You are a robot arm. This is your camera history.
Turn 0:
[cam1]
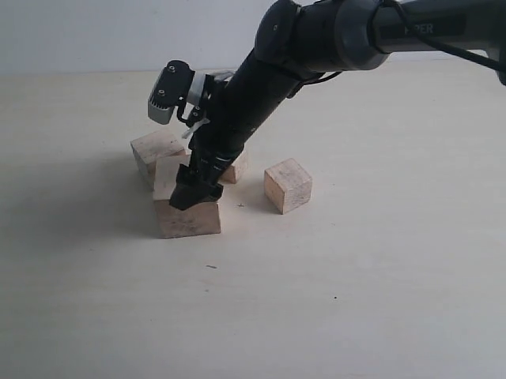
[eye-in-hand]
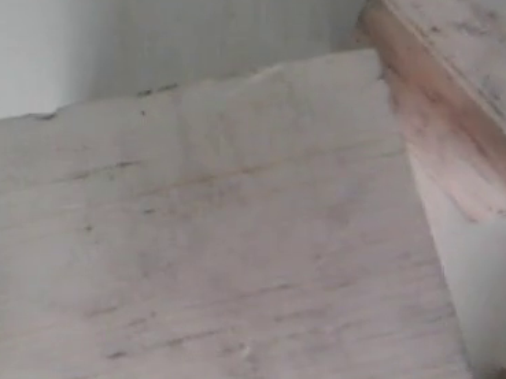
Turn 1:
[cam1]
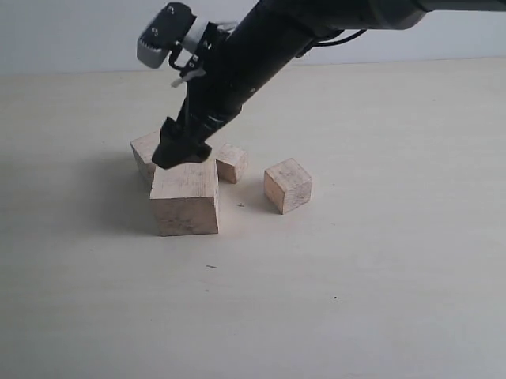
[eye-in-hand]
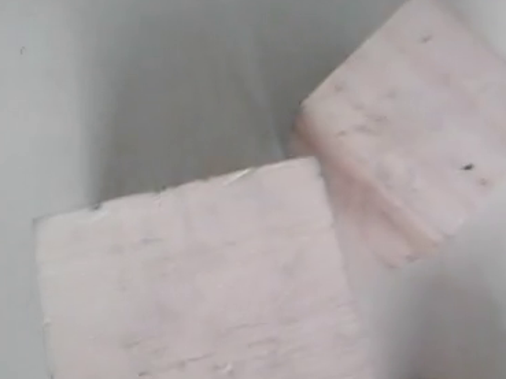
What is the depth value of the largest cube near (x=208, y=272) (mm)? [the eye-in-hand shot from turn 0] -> 118 mm.
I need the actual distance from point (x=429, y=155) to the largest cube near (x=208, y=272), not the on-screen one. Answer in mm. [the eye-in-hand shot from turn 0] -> 96 mm.
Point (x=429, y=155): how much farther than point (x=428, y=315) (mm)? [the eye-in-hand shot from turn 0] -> 72 mm.
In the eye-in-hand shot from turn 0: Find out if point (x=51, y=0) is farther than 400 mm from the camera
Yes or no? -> No.
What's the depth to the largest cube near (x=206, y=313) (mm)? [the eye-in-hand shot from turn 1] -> 180 mm.
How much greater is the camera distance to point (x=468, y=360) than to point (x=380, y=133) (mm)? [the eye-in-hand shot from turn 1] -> 49 mm.
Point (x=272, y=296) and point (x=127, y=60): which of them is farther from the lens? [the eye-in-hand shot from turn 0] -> Point (x=127, y=60).
